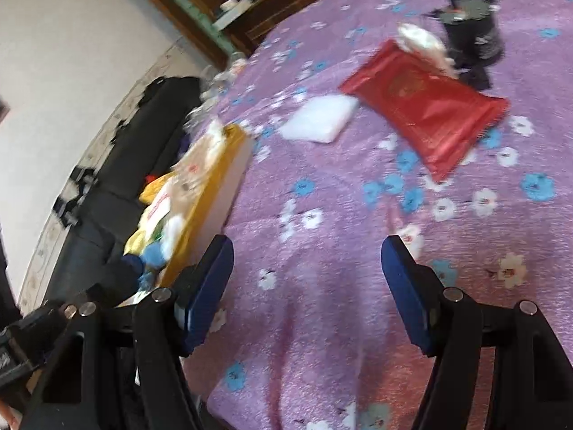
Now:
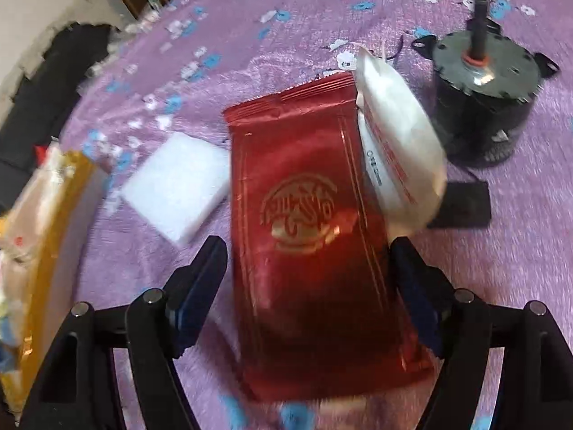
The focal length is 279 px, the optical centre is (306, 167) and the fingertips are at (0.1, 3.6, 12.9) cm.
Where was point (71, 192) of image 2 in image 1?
[231, 147]
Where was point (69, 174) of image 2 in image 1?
[229, 136]
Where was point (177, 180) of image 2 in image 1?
[322, 112]
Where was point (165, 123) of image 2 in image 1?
[301, 97]
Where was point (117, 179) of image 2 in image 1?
[263, 142]
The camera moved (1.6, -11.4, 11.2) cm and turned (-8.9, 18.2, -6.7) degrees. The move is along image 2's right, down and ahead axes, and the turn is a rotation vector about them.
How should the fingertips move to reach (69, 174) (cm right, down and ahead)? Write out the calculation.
In image 1: (229, 136)
Lens distortion: significant, but it mostly cancels in the depth
Without the rotation = (229, 136) rotated by (8.9, -18.2, 6.7) degrees = (124, 65)
Disparity in y = 65 - 174 = -109 px
Pixels from centre = 65 - 167 = -102 px
Depth = (focal length · move down - pixels from centre · move ahead) / disparity = (279 · (-11.4) - (-102) · 11.2) / (-109) = (-3180.6 - (-1142.4)) / (-109) = -2038.2 / (-109) = 18.7 cm
Right of the camera ≈ -21.9 cm
Down from the camera ≈ 0.6 cm
From the fingertips = (right, down, depth) - fingertips = (-21.9, 0.6, 18.7) - (0.1, 3.6, 12.9) = (-22.0, -3.0, 5.8) cm
Between the fingers? no
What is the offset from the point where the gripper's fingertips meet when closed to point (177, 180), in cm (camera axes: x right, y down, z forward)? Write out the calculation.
In image 1: (322, 112)
Lens distortion: small
Without the rotation = (322, 112) rotated by (8.9, -18.2, 6.7) degrees = (240, 59)
Disparity in y = 59 - 180 = -121 px
Pixels from centre = 59 - 167 = -108 px
Depth = (focal length · move down - pixels from centre · move ahead) / disparity = (279 · (-11.4) - (-108) · 11.2) / (-121) = (-3180.6 - (-1209.6)) / (-121) = -1971 / (-121) = 16.3 cm
Right of the camera ≈ -8.2 cm
Down from the camera ≈ 0.8 cm
From the fingertips = (right, down, depth) - fingertips = (-8.2, 0.8, 16.3) - (0.1, 3.6, 12.9) = (-8.3, -2.8, 3.4) cm
Between the fingers? no
